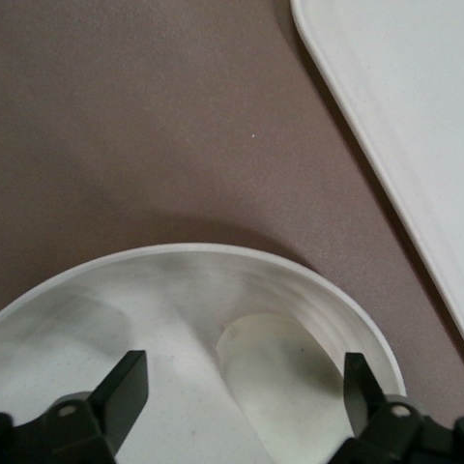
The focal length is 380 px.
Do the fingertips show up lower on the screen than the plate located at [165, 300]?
yes
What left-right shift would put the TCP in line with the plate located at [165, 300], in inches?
1.3 in to the left
